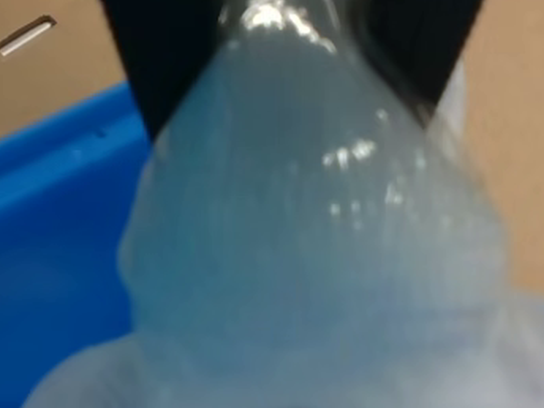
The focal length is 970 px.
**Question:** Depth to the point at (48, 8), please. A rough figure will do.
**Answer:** 41 cm.

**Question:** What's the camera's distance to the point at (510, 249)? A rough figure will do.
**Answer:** 33 cm.

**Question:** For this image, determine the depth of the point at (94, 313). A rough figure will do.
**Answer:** 24 cm.

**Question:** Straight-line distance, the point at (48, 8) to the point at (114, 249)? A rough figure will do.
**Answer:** 22 cm.

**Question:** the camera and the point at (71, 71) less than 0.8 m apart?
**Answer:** Yep.

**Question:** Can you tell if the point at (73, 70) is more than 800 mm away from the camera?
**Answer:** Nope.

